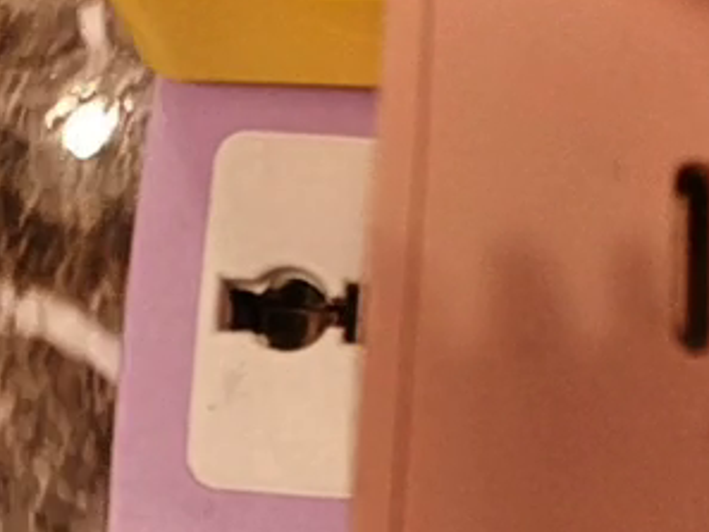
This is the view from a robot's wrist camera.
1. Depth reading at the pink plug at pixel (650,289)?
4.6 cm.
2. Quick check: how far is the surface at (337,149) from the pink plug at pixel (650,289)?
3.9 cm.
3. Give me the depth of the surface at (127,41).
11.2 cm.
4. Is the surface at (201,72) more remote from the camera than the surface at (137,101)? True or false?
False.
